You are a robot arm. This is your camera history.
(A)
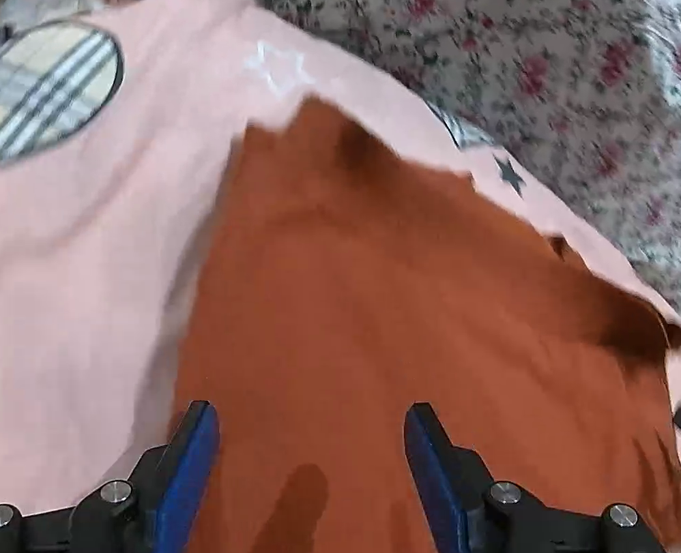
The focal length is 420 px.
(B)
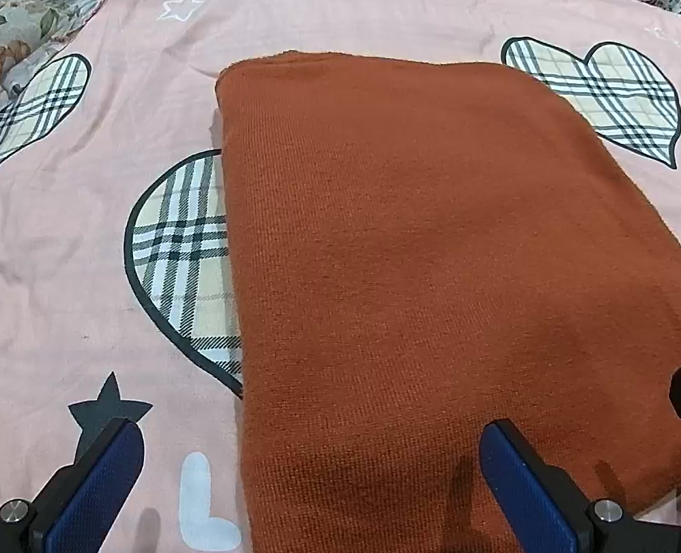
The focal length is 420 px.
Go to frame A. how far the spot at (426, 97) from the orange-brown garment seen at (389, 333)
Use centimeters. about 30.5 cm
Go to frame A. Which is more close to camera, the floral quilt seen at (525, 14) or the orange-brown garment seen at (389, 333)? the orange-brown garment
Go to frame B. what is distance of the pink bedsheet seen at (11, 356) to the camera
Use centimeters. about 17.6 cm
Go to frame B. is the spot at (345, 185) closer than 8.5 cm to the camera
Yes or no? no
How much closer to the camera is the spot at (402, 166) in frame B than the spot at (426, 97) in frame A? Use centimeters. 21.6 cm
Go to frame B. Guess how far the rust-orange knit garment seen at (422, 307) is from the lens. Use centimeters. about 15.1 cm
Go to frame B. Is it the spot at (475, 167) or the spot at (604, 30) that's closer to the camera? the spot at (475, 167)
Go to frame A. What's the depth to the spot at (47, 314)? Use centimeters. about 13.4 cm
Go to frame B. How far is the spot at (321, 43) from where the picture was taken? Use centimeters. about 33.4 cm
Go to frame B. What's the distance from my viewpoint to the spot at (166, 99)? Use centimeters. about 30.2 cm
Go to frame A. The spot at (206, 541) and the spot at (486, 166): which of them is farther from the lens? the spot at (486, 166)
